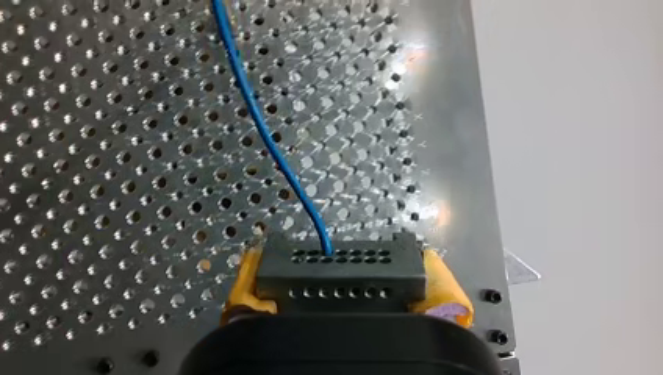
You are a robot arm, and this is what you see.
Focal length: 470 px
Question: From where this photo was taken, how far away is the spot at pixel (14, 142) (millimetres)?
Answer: approximately 306 millimetres

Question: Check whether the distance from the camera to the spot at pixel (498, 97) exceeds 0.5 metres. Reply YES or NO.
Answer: NO

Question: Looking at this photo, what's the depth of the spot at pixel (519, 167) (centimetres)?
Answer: approximately 36.1 centimetres

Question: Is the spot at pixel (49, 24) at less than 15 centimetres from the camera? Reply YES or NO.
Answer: NO

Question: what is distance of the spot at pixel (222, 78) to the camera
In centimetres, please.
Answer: approximately 32.0 centimetres

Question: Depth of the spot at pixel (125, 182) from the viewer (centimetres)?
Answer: approximately 31.4 centimetres

